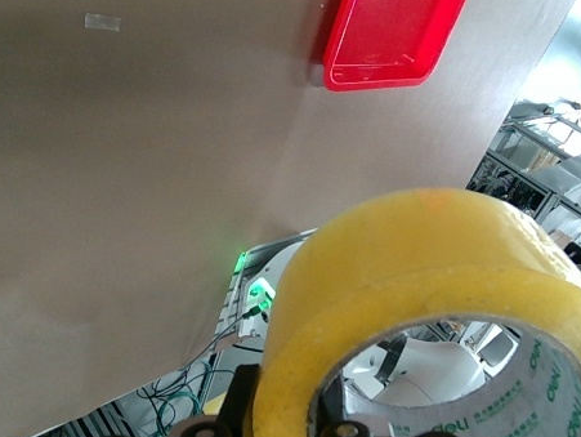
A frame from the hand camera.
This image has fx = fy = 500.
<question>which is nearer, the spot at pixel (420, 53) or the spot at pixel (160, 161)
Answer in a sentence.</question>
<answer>Between the spot at pixel (420, 53) and the spot at pixel (160, 161), the one closer to the camera is the spot at pixel (160, 161).</answer>
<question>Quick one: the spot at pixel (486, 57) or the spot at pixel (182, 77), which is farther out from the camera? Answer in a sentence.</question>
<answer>Checking the spot at pixel (182, 77) against the spot at pixel (486, 57), the farther from the camera turns out to be the spot at pixel (486, 57).</answer>
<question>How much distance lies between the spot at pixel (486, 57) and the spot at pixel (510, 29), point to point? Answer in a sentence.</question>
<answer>As the crow flies, the spot at pixel (486, 57) to the spot at pixel (510, 29) is 0.080 metres.</answer>
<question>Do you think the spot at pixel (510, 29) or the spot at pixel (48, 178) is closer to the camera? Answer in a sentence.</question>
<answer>Measured from the camera, the closer of the spot at pixel (510, 29) and the spot at pixel (48, 178) is the spot at pixel (48, 178).</answer>
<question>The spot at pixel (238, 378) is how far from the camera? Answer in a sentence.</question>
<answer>The spot at pixel (238, 378) sits 0.153 metres from the camera.</answer>
